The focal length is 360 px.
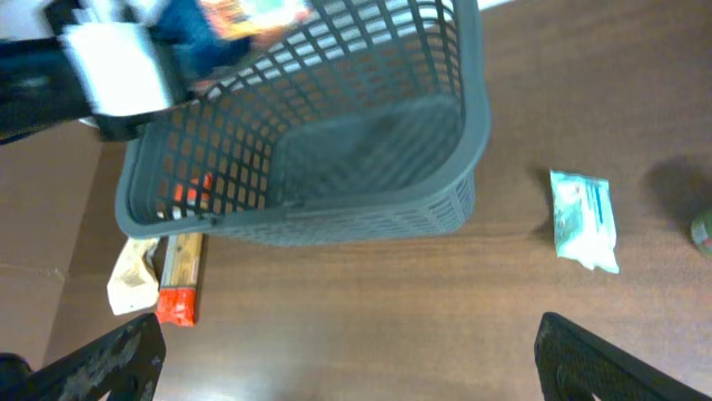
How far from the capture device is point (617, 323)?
0.418 m

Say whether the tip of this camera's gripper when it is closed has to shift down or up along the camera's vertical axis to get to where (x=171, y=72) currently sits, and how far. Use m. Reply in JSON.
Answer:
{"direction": "up", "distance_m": 0.118}

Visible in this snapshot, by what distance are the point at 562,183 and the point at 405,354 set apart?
0.310 m

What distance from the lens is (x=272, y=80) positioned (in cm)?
57.4

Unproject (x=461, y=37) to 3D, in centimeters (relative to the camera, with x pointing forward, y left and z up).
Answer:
(29.6, -8.9, 13.4)

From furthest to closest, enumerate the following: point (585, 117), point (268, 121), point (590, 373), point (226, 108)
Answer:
1. point (268, 121)
2. point (226, 108)
3. point (585, 117)
4. point (590, 373)

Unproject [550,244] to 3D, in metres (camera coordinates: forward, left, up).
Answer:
(0.474, -0.260, -0.059)

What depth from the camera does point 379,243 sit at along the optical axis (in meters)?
0.578

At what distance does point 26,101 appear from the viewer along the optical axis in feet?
0.748

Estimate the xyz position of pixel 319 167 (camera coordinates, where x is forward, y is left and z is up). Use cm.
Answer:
(64.2, 5.8, 5.7)

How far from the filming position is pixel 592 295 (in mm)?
436

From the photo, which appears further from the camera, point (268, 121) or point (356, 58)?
point (268, 121)

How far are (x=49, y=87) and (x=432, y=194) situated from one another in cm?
27.0

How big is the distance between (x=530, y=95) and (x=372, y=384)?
0.490 metres

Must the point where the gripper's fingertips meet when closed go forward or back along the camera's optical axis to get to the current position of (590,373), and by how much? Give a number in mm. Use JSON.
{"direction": "back", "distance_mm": 21}

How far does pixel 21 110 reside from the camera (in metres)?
0.228

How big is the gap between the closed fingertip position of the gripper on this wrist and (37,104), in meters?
0.266

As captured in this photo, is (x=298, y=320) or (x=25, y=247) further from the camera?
(x=25, y=247)

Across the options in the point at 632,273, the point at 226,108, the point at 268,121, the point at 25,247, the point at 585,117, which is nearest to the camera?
the point at 632,273

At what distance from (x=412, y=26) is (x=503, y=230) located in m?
0.301

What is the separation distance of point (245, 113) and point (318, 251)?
0.269 metres

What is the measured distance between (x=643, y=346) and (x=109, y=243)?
1.049 meters

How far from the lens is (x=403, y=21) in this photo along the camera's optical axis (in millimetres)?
460

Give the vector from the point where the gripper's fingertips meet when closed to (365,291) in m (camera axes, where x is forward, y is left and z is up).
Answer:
(0.469, -0.020, -0.108)

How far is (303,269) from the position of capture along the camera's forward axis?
2.048 ft

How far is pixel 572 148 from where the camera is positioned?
498mm

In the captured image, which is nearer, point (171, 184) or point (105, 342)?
point (105, 342)
